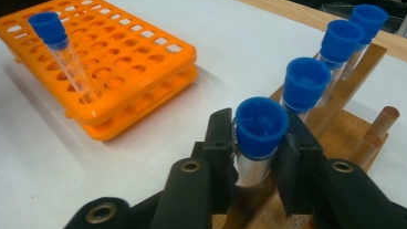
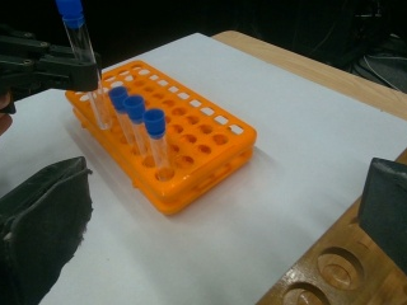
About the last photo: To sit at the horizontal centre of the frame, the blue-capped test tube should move right.
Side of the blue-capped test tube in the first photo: left.
